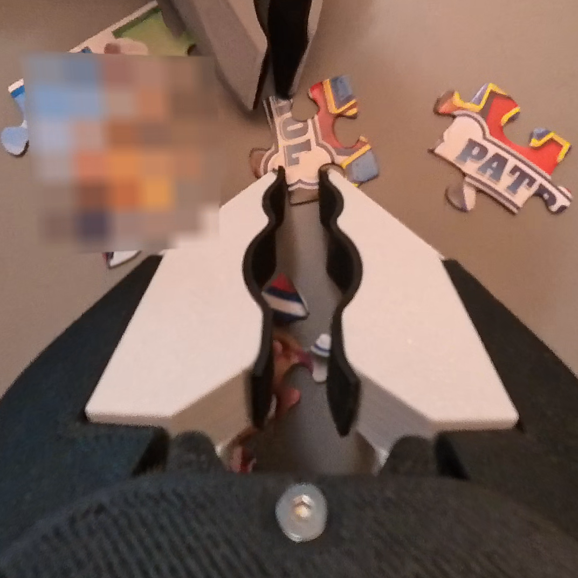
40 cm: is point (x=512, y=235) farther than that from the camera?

no

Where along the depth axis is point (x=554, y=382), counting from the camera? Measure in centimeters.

7.1 cm

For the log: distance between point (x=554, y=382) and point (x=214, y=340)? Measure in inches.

2.2 in

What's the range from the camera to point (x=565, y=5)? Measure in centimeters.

13.8 cm

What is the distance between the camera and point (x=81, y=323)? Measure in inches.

3.2 in

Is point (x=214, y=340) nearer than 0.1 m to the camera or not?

yes

